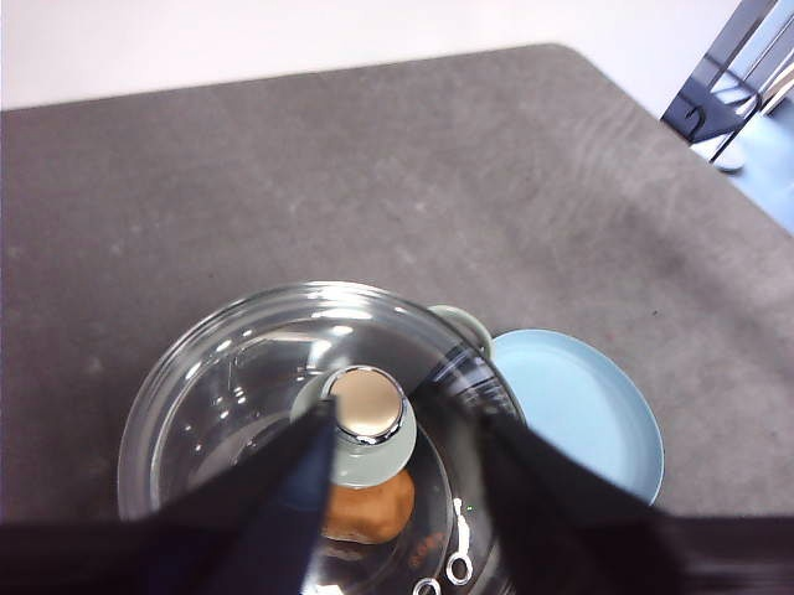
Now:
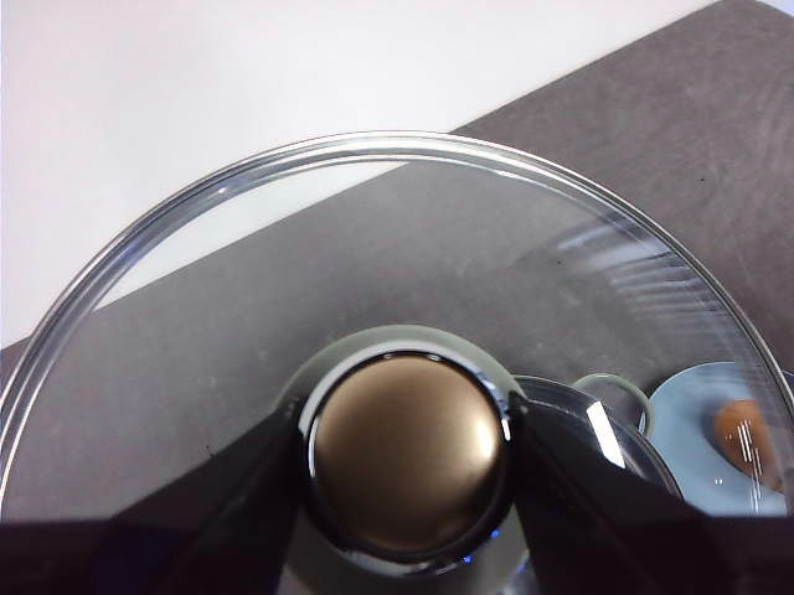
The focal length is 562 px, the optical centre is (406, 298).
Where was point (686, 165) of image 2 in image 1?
[516, 164]
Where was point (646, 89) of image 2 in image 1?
[488, 93]
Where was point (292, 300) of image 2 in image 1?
[69, 196]
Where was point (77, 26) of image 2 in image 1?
out of view
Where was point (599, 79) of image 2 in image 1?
[448, 72]
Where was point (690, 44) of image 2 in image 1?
[525, 68]
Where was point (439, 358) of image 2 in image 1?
moved
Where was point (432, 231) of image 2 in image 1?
[265, 161]
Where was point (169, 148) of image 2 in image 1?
out of view
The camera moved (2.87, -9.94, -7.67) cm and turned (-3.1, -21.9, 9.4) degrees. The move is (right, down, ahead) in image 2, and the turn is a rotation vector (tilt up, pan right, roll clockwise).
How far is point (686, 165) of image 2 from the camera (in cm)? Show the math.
Same point in image 1: (516, 164)
Lens distortion: small
Without the rotation = (516, 164) rotated by (3.1, 21.9, -9.4) degrees = (741, 68)
Parallax in y = 68 - 165 = -97 px
Pixels from centre = 68 - 298 = -230 px
Depth = (focal length * move down - pixels from centre * move ahead) / parallax = (562 * (-9.94) - (-230) * (-7.67)) / (-97) = (-5586.28 - 1764.1) / (-97) = -7350.38 / (-97) = 75.8 cm
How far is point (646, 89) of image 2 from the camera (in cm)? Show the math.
Same point in image 1: (488, 93)
Lens distortion: small
Without the rotation = (488, 93) rotated by (3.1, 21.9, -9.4) degrees = (691, -4)
Parallax in y = -4 - 89 = -93 px
Pixels from centre = -4 - 298 = -302 px
Depth = (focal length * move down - pixels from centre * move ahead) / parallax = (562 * (-9.94) - (-302) * (-7.67)) / (-93) = (-5586.28 - 2316.34) / (-93) = -7902.62 / (-93) = 85.0 cm
